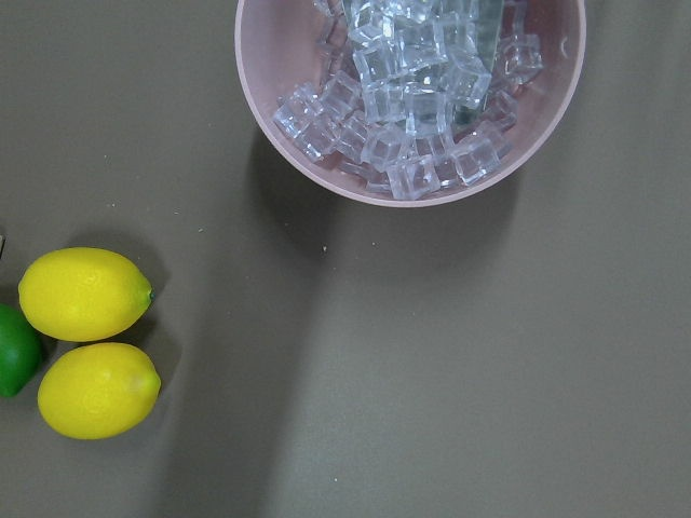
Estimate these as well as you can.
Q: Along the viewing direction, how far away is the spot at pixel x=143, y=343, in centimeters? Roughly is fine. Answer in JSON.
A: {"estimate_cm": 39}
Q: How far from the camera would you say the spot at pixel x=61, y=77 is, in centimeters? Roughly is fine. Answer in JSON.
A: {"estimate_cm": 39}
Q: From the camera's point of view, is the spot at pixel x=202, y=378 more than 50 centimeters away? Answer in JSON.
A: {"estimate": false}
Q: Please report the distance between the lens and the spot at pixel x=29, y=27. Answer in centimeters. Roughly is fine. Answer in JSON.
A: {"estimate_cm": 40}
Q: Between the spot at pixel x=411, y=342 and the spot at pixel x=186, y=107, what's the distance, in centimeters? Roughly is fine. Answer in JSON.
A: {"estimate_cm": 25}
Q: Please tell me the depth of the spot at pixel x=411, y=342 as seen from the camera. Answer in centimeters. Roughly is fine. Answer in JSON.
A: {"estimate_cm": 37}
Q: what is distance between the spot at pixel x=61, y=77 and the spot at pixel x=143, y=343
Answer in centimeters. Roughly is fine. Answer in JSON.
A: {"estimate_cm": 22}
